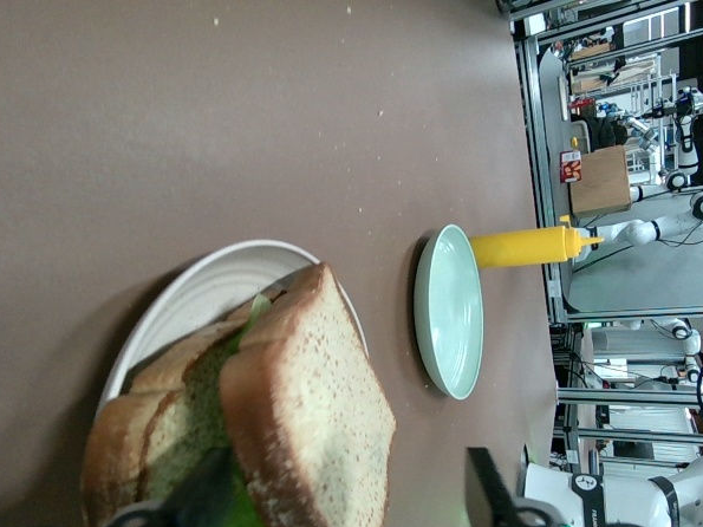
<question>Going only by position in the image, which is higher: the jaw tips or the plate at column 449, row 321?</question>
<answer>The plate at column 449, row 321</answer>
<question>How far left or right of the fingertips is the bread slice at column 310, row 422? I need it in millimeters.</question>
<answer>Left 15mm</answer>
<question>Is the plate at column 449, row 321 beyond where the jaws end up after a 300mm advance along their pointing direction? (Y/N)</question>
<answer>Y</answer>
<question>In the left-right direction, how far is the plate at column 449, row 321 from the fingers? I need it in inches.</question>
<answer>Right 3.8in</answer>
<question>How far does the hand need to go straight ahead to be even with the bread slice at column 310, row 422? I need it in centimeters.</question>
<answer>Approx. 0.9cm</answer>
